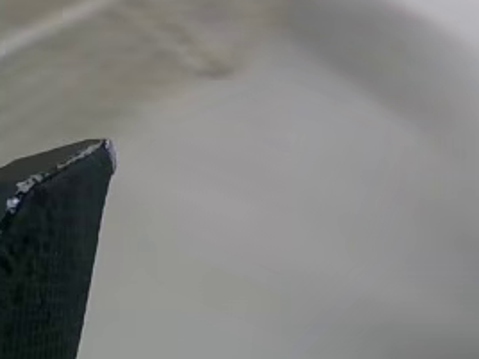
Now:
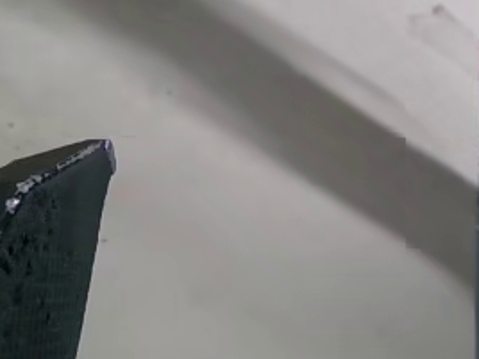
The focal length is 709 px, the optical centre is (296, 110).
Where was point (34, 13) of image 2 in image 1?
[199, 6]
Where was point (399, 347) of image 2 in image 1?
[471, 249]
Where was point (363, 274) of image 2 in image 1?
[445, 196]
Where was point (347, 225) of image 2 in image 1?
[434, 161]
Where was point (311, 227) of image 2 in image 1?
[405, 161]
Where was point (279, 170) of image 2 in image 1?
[381, 119]
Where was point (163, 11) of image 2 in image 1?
out of view
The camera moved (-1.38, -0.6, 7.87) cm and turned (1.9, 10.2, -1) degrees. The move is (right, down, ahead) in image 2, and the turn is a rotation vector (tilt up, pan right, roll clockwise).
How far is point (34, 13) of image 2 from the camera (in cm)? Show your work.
Same point in image 1: (199, 6)
Lens distortion: small
Corrected for the turn = (199, 6) rotated by (-1.9, -10.2, 1) degrees = (68, 23)
Shift in x = 68 − 34 = 34 px
Pixels from centre = 68 − 296 = -228 px
Depth = (focal length × move right − pixels from centre × move ahead) ÷ shift = (709 × (-1.38) − (-228) × 7.87) ÷ 34 = (-978.42 − (-1794.36)) ÷ 34 = 815.94 ÷ 34 = 24.0 cm
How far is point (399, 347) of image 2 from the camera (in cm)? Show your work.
Same point in image 1: (471, 249)
Lens distortion: small
Corrected for the turn = (471, 249) rotated by (-1.9, -10.2, 1) degrees = (340, 271)
Shift in y = 271 − 347 = -76 px
Pixels from centre = 271 − 110 = 161 px
Depth = (focal length × move down − pixels from centre × move ahead) ÷ shift = (709 × (-0.6) − 161 × 7.87) ÷ (-76) = (-425.4 − 1267.07) ÷ (-76) = -1692.47 ÷ (-76) = 22.3 cm
